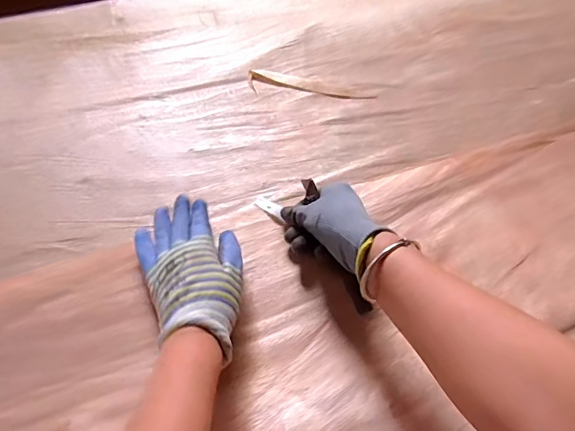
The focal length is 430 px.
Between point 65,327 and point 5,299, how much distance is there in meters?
0.071

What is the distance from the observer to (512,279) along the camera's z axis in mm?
472

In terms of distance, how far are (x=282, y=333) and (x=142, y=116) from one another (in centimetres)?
33.8

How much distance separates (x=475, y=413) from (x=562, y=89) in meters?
0.581

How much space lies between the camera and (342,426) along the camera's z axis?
384 mm

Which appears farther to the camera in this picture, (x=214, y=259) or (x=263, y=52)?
(x=263, y=52)

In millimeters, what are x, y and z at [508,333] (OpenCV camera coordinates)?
(142, 75, 276)

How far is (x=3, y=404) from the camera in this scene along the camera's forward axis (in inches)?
15.35

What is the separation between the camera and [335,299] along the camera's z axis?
1.468 feet

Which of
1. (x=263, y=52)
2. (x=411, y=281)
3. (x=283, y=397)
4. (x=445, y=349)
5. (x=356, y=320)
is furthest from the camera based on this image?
(x=263, y=52)

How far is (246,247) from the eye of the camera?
473 mm

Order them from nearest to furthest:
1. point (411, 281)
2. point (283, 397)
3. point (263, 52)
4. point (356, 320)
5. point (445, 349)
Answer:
1. point (445, 349)
2. point (411, 281)
3. point (283, 397)
4. point (356, 320)
5. point (263, 52)

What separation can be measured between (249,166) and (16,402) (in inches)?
13.00

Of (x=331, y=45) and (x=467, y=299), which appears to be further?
(x=331, y=45)

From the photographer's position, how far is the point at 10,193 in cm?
49.4

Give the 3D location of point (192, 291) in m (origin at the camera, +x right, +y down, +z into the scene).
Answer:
(-0.085, 0.067, 0.384)

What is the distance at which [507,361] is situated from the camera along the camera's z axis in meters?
0.269

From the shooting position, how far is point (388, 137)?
57.7 centimetres

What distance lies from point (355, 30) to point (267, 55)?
16.6 centimetres

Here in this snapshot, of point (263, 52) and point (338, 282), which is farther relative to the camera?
point (263, 52)

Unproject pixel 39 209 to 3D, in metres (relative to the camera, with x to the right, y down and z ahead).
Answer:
(-0.281, -0.008, 0.484)

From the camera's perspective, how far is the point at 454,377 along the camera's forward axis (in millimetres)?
292

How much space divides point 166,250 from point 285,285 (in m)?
0.127
